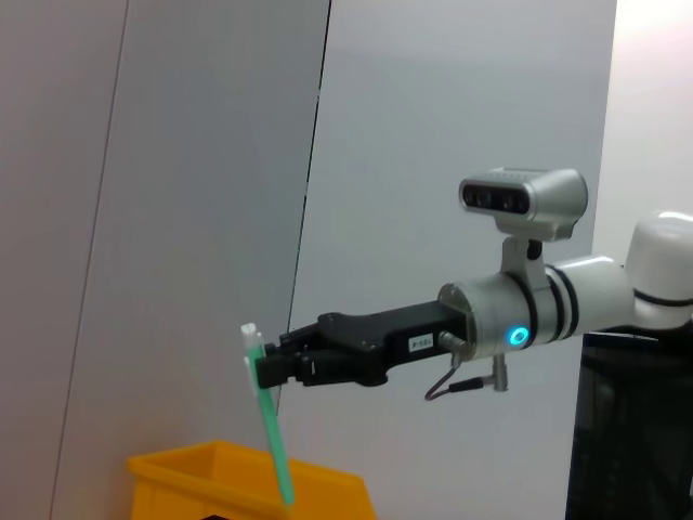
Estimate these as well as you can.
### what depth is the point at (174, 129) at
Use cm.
67.3 cm.

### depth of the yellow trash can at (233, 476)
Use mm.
716 mm.

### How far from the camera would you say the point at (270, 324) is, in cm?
89.8 cm.

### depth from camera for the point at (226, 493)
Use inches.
22.5 in.

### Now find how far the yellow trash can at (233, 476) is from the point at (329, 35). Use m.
0.624 m.

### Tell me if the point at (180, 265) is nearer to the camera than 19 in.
No.

